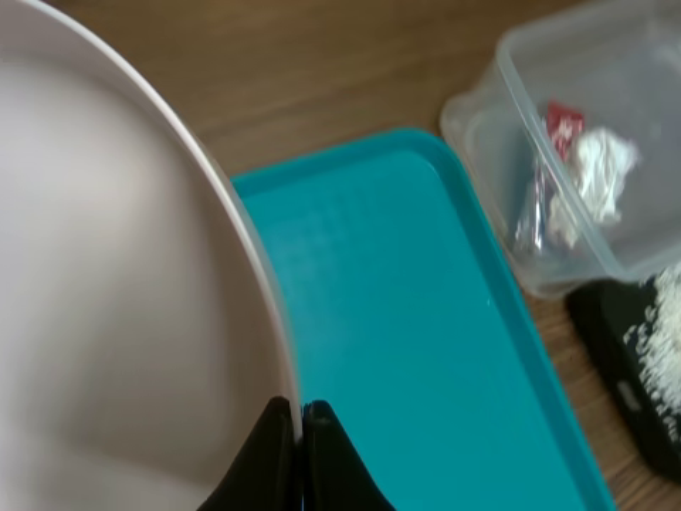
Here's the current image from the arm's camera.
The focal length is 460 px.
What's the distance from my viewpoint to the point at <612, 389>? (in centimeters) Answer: 39.9 cm
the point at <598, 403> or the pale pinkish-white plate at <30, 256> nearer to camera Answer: The pale pinkish-white plate at <30, 256>
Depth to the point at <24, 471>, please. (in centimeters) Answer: 13.4 cm
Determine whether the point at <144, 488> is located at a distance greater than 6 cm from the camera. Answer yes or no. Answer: Yes
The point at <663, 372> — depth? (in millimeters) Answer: 417 mm
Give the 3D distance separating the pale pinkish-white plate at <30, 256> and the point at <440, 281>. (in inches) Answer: 12.1 in
